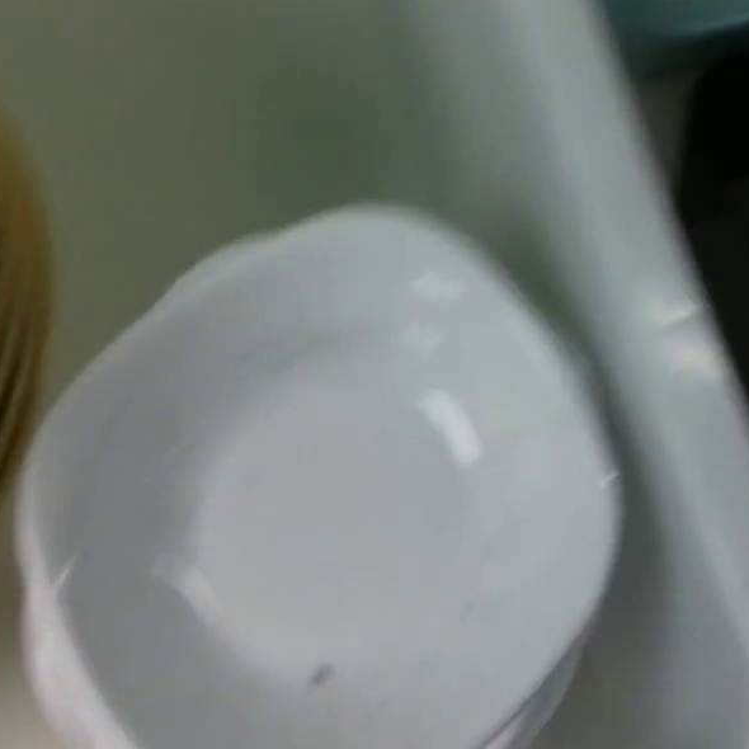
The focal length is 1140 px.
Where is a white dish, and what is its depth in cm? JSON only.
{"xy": [318, 518], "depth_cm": 28.5}
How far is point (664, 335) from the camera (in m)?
0.276
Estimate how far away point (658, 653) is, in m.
0.287
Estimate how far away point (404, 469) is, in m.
0.289
